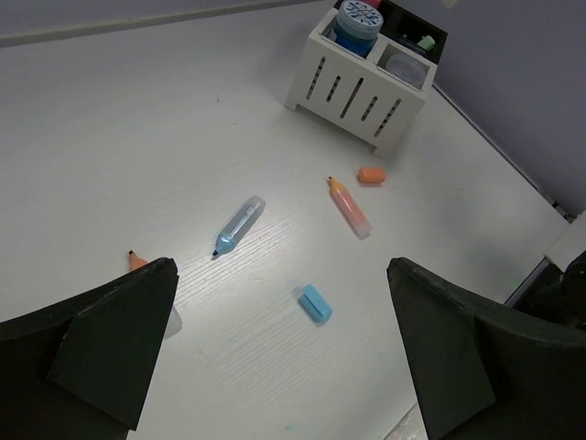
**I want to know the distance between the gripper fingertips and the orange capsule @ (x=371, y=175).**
around 429 millimeters

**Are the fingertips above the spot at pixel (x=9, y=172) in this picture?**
no

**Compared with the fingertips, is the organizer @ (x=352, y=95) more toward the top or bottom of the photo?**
top

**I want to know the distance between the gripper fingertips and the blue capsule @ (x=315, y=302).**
around 285 millimeters

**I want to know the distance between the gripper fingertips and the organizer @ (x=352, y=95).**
around 445 millimeters

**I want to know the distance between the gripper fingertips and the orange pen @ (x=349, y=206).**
around 375 millimeters

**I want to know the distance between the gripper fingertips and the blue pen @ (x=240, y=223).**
around 310 millimeters

